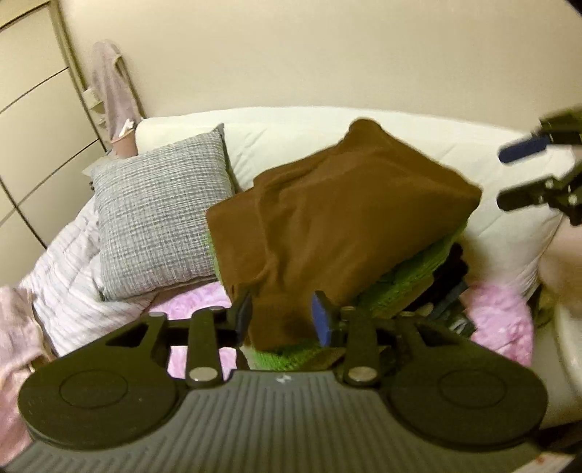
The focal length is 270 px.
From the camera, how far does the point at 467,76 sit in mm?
392

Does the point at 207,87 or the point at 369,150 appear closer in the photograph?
the point at 369,150

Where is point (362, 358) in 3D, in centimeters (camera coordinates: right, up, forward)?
(2.1, -3.5, 6.7)

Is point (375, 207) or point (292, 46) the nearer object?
point (375, 207)

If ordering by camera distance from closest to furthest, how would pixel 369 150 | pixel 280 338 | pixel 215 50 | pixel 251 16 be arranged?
pixel 280 338 → pixel 369 150 → pixel 251 16 → pixel 215 50

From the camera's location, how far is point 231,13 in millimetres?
555

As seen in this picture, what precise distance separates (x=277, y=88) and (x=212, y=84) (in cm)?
25.6

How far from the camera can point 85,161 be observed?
5.215 feet

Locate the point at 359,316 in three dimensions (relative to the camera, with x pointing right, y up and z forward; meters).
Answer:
(0.028, -0.031, 0.094)

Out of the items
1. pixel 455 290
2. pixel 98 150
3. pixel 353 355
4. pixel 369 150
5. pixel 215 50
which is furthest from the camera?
pixel 98 150

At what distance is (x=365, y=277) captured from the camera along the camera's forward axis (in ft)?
0.588

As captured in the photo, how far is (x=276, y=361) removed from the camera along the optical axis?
0.602ft

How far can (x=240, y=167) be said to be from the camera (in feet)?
2.421

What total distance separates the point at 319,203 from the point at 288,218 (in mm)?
29

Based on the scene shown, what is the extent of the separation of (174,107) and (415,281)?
1069 millimetres

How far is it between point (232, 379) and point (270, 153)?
657 mm

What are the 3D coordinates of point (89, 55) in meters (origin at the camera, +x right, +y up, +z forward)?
(-1.128, 1.013, 0.994)

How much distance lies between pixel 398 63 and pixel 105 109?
4.713ft

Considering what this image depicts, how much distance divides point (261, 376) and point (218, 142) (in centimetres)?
74.7

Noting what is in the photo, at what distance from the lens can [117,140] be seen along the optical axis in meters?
1.191

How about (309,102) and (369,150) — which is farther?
(309,102)

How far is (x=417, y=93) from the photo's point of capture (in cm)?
48.8

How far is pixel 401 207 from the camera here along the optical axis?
194 mm
